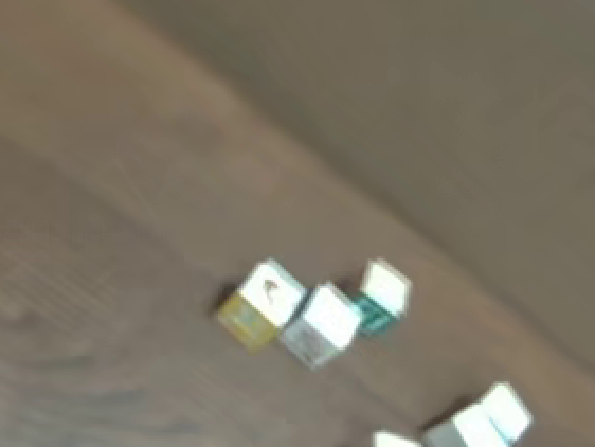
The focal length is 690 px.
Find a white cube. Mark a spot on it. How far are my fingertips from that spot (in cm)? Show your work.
Where the fingertips would meet: at (247, 440), depth ≈ 9.5 cm
White cube: at (320, 331), depth ≈ 39.0 cm
Ahead = object depth − fingertip depth = 39.0 − 9.5 = 29.5 cm
Right of the fingertips ≈ 3.9 cm
Down from the fingertips ≈ 4.3 cm
Total distance = √(ahead² + right² + down²) = √(29.5² + 3.9² + 4.3²) = 30.1 cm
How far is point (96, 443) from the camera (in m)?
0.313
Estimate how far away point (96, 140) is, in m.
0.421
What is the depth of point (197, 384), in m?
0.360
